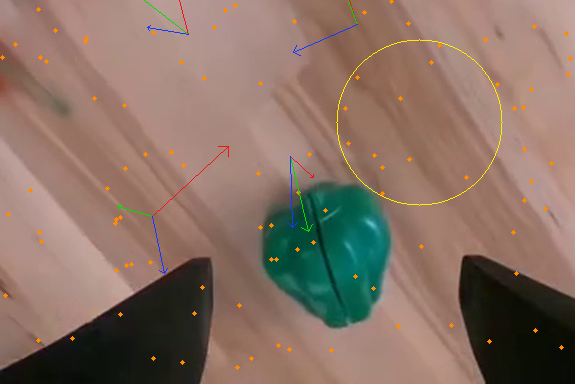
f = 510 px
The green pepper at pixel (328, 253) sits 17 cm from the camera.
